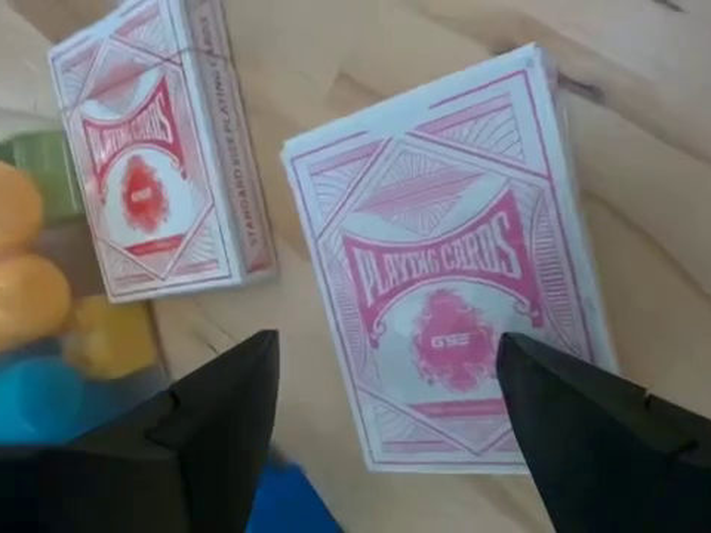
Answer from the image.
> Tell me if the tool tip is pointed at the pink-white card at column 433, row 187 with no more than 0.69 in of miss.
No.
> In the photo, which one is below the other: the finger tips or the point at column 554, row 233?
The finger tips.
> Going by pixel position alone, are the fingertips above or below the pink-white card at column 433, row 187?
Below.
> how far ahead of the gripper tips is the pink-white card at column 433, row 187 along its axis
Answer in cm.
1.9 cm.
